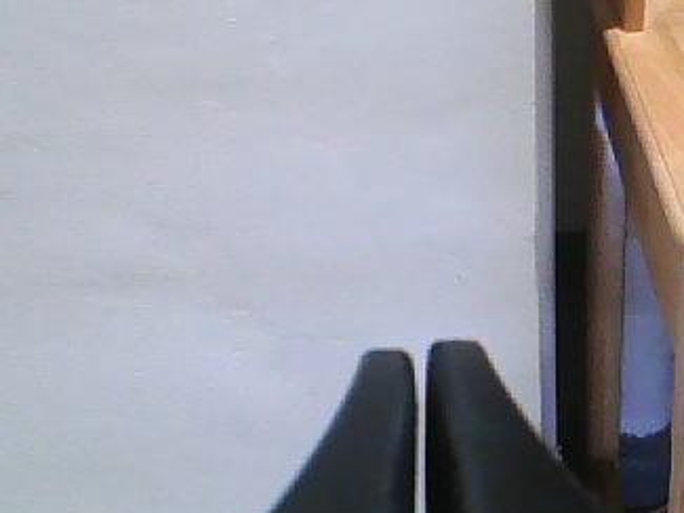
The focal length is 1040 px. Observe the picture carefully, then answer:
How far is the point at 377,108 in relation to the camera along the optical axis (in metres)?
0.797

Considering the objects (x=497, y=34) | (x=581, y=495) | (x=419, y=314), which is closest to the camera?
(x=581, y=495)

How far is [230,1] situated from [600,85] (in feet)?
0.955

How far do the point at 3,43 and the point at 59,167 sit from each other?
10.9 centimetres

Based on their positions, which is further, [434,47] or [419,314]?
[419,314]

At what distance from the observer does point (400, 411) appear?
10.1 cm

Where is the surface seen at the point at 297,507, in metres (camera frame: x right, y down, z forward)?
(-0.003, 0.020, 0.086)

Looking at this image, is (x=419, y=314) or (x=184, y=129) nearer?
(x=184, y=129)

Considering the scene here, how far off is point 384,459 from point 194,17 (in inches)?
28.24

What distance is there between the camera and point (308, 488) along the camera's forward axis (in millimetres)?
90

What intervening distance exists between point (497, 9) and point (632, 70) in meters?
0.112

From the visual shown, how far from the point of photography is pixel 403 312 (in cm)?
90.1

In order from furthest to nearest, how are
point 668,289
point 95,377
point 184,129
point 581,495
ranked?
point 95,377, point 184,129, point 668,289, point 581,495

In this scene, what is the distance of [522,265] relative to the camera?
2.832ft

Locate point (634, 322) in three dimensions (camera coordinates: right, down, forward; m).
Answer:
(0.322, 0.074, 1.146)

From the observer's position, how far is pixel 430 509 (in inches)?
4.51

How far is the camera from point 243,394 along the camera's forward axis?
0.965m

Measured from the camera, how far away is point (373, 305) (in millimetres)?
899

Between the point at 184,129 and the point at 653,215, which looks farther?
the point at 184,129

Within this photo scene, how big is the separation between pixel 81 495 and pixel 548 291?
49.6 cm

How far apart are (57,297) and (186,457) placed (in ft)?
0.659

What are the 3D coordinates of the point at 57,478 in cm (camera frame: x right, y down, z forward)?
(-26.7, 20.8, 104.5)

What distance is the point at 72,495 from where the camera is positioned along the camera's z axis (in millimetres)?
1054
